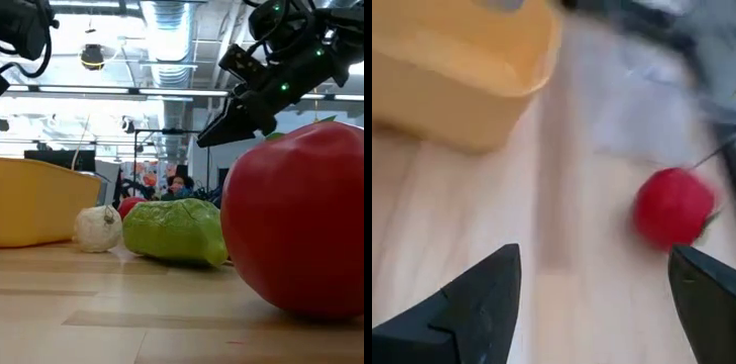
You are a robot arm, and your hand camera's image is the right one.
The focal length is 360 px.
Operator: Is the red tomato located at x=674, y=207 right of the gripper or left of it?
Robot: right
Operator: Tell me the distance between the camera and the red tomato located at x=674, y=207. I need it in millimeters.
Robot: 271 mm
